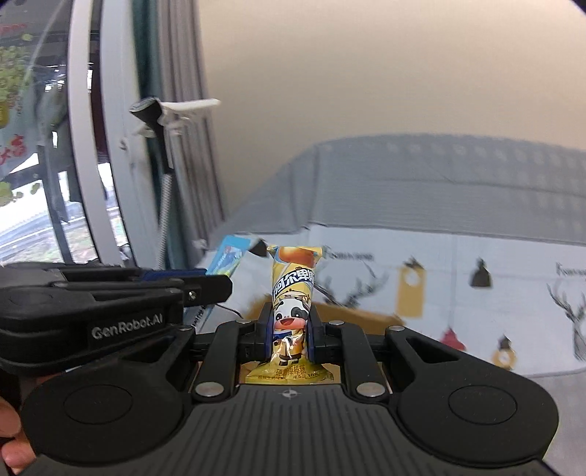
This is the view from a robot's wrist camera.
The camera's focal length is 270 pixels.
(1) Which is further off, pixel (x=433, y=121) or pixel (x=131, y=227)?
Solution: Pixel (x=131, y=227) is further.
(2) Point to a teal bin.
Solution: I can't spot any teal bin.
